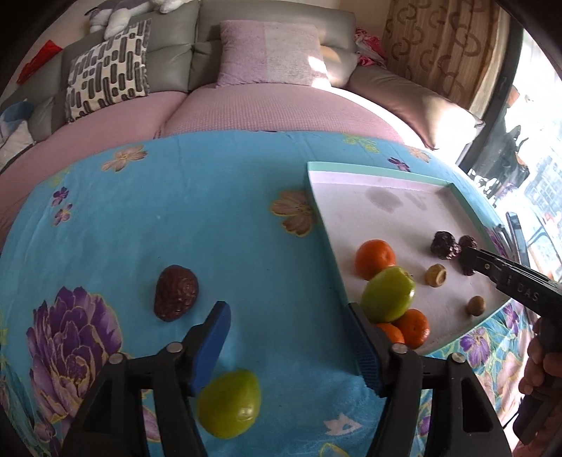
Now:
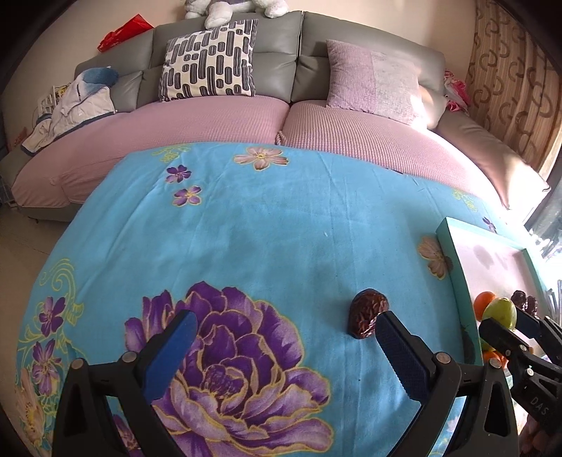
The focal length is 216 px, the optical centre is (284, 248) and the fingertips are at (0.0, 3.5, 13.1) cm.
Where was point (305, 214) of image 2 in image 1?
[143, 203]
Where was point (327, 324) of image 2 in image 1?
[141, 307]
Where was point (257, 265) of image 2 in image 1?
[98, 263]
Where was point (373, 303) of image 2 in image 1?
[167, 282]
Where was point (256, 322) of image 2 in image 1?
[90, 314]
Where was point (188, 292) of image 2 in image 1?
[55, 298]
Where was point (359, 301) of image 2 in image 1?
[158, 280]
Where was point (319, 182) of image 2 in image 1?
[166, 166]
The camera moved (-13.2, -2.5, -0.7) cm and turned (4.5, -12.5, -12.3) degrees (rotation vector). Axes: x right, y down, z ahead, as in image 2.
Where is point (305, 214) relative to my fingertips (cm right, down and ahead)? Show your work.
In image 1: (143, 203)
Lens distortion: too large to triangulate
Estimated depth ≈ 26.0 cm
Right of the camera = (x − centre x) × depth ÷ focal length = (305 − 284) × 26.0 ÷ 216 = 2.5 cm
Down from the camera = (y − centre y) × depth ÷ focal length = (214 − 248) × 26.0 ÷ 216 = -4.1 cm
From the fingertips = (right, down, depth) − fingertips = (2.5, -4.1, 26.0) − (0.0, 3.5, 13.1) = (2.5, -7.6, 12.9) cm
Is that point where the fingertips would close? no
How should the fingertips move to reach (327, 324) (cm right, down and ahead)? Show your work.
In image 1: (141, 307)
Lens distortion: too large to triangulate
Estimated depth ≈ 17.6 cm
Right of the camera ≈ 3.7 cm
Down from the camera ≈ 6.6 cm
From the fingertips = (right, down, depth) − fingertips = (3.7, 6.6, 17.6) − (0.0, 3.5, 13.1) = (3.7, 3.1, 4.5) cm
Is that point where the fingertips would close? no
